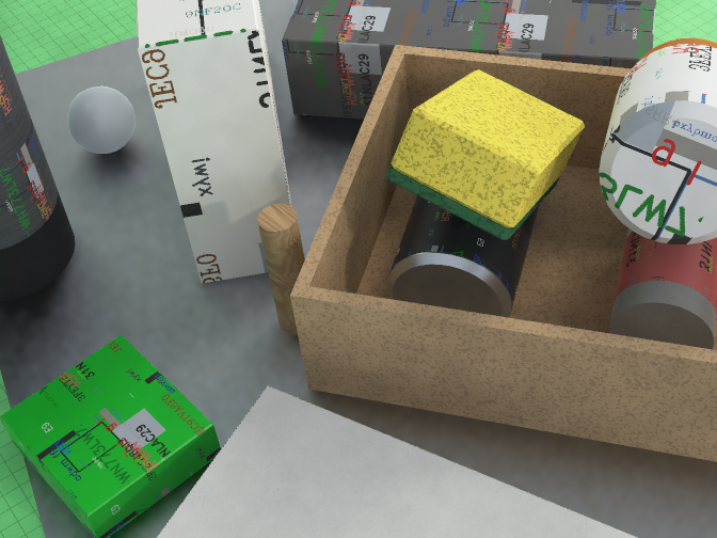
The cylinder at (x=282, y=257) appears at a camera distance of 63.1 centimeters.
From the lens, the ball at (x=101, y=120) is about 76.3 centimeters away.
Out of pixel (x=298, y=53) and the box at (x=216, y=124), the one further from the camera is pixel (x=298, y=53).
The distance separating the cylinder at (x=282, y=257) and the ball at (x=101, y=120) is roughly 19.8 centimeters.
